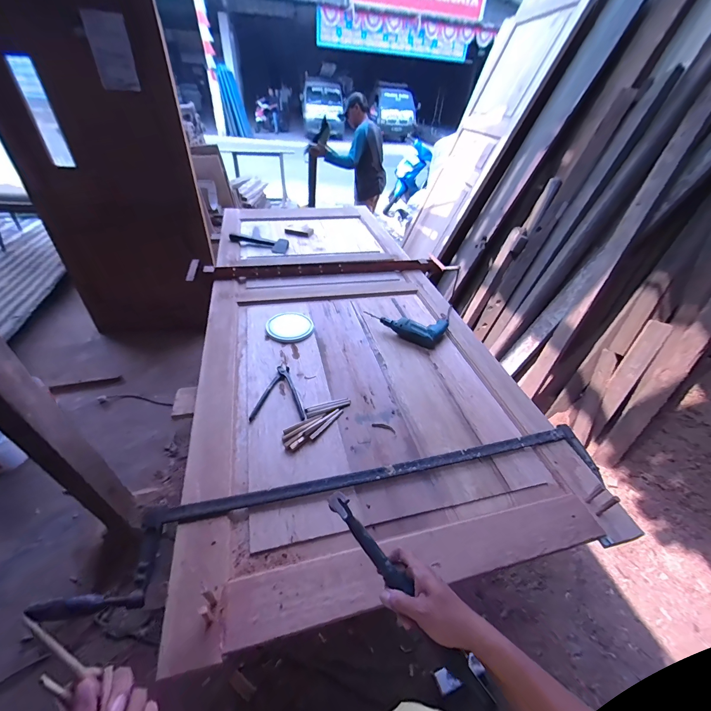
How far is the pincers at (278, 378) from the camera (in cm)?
93.8
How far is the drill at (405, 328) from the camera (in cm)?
121.4
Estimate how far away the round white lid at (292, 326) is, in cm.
117.5
